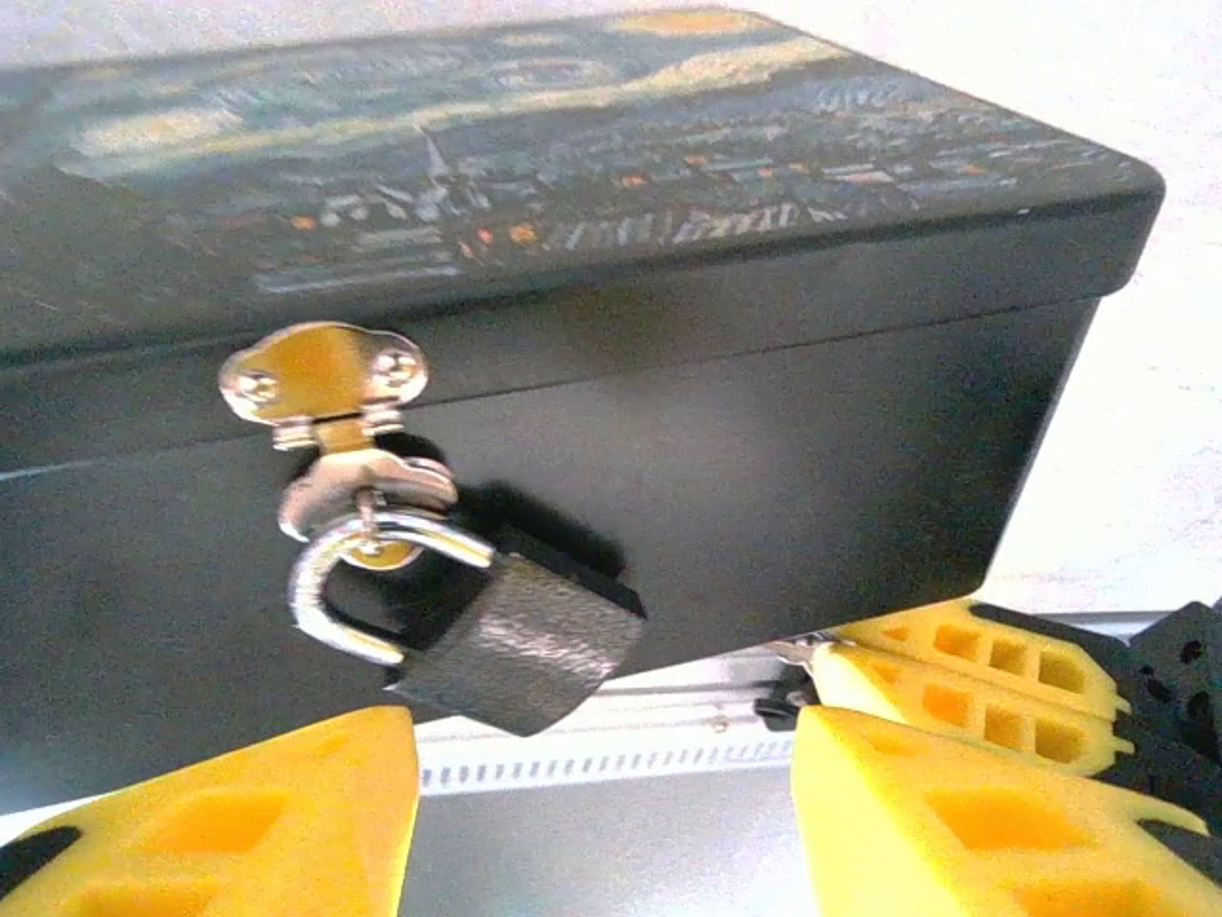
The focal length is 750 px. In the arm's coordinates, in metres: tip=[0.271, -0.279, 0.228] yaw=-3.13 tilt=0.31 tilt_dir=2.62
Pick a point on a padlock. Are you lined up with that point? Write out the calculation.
Padlock: pixel (514, 640)
Spot straight below the gripper: (563, 612)
Error right in the picture ≈ -0.007 m
Error up in the picture ≈ -0.004 m
Picture right, in the arm's axes = (cos(yaw), sin(yaw)) = (cos(-3.13), sin(-3.13)) = (-1.000, -0.012)
Picture up, in the arm's axes = (-sin(yaw), cos(yaw)) = (0.012, -1.000)
Move = error right × picture right + error up × picture up = -0.007 × (-1.000, -0.012) + (-0.004) × (0.012, -1.000) = (0.007, 0.004) m
New position = tip + move = (0.271, -0.279) + (0.007, 0.004) = (0.278, -0.275) m
Length of the move = √(0.007² + 0.004²) = 0.008 m
Lined up (within 0.02 m)? 0.008 < 0.02, so yes
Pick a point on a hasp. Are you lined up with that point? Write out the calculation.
Hasp: pixel (327, 371)
Spot straight below the gripper: (563, 612)
Error right in the picture ≈ -0.026 m
Error up in the picture ≈ 0.039 m
Picture right, in the arm's axes = (cos(yaw), sin(yaw)) = (cos(-3.13), sin(-3.13)) = (-1.000, -0.012)
Picture up, in the arm's axes = (-sin(yaw), cos(yaw)) = (0.012, -1.000)
Move = error right × picture right + error up × picture up = -0.026 × (-1.000, -0.012) + 0.039 × (0.012, -1.000) = (0.026, -0.039) m
New position = tip + move = (0.271, -0.279) + (0.026, -0.039) = (0.297, -0.318) m
Length of the move = √(0.026² + (-0.039)²) = 0.047 m
Lined up (within 0.02 m)? 0.047 ≥ 0.02, so no
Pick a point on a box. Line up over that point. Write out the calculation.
Box: pixel (802, 440)
Spot straight below the gripper: (563, 612)
Error right in the picture ≈ 0.041 m
Error up in the picture ≈ 0.018 m
Picture right, in the arm's axes = (cos(yaw), sin(yaw)) = (cos(-3.13), sin(-3.13)) = (-1.000, -0.012)
Picture up, in the arm's axes = (-sin(yaw), cos(yaw)) = (0.012, -1.000)
Move = error right × picture right + error up × picture up = 0.041 × (-1.000, -0.012) + 0.018 × (0.012, -1.000) = (-0.041, -0.018) m
New position = tip + move = (0.271, -0.279) + (-0.041, -0.018) = (0.230, -0.297) m
Length of the move = √((-0.041)² + (-0.018)²) = 0.045 m
Lined up before moving (within 0.02 m)? 0.045 ≥ 0.02, so no
